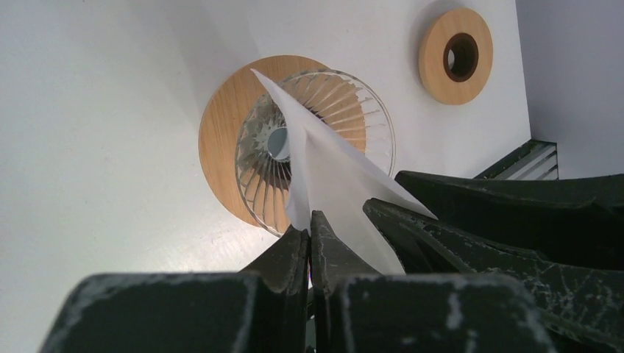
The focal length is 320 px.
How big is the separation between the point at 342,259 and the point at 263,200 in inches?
5.39

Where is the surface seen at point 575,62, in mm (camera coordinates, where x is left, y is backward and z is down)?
(-407, -486, -180)

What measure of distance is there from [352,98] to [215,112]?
0.318 feet

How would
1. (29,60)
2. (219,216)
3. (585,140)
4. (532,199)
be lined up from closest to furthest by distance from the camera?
(532,199)
(29,60)
(219,216)
(585,140)

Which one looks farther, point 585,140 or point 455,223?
point 585,140

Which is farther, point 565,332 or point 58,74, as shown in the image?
point 58,74

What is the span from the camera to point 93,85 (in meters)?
0.28

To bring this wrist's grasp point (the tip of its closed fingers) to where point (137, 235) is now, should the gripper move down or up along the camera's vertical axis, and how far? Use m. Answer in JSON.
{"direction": "down", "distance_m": 0.042}

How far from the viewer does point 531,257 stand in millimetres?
100

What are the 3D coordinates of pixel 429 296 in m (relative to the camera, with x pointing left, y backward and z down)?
(-0.012, -0.032, 0.012)

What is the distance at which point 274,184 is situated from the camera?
0.713ft

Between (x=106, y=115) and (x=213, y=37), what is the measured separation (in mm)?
124

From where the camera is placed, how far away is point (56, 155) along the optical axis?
28.0 centimetres

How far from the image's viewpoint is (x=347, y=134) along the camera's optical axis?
232mm

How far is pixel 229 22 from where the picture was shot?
312mm

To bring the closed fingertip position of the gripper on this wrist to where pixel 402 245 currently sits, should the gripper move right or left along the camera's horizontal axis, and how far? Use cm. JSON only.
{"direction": "right", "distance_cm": 4.3}

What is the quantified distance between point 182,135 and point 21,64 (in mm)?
133

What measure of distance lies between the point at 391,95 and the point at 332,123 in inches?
8.35

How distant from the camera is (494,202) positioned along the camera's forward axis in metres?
0.13

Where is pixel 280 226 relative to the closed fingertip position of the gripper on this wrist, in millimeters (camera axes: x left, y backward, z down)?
(22, -76, 17)

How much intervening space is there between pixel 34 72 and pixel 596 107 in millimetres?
718

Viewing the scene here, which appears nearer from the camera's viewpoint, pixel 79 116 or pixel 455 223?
pixel 455 223

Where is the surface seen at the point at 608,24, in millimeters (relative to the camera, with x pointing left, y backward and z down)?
(-406, -434, -211)

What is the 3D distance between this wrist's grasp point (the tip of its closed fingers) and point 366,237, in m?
0.04

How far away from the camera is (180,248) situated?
34.3 cm

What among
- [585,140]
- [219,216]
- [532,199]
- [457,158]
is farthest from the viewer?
[585,140]

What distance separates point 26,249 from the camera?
0.939ft
